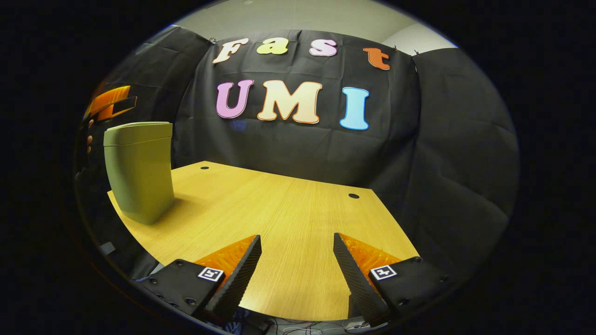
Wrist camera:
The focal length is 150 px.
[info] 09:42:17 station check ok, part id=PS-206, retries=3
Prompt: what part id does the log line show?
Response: PS-206

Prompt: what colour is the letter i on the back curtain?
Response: the letter i is light blue.

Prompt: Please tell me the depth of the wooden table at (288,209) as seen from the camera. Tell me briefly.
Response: It's roughly 0.504 m from the lens.

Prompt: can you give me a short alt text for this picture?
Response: a fisheye view from a gripper facing a wooden table, with colourful letters hung on a dark curtain behind it.

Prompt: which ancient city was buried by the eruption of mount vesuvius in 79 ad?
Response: pompeii

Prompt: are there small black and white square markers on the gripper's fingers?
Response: yes, there's one on each side of the gripper.

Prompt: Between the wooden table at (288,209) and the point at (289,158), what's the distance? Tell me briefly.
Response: Around 0.457 m, point to point.

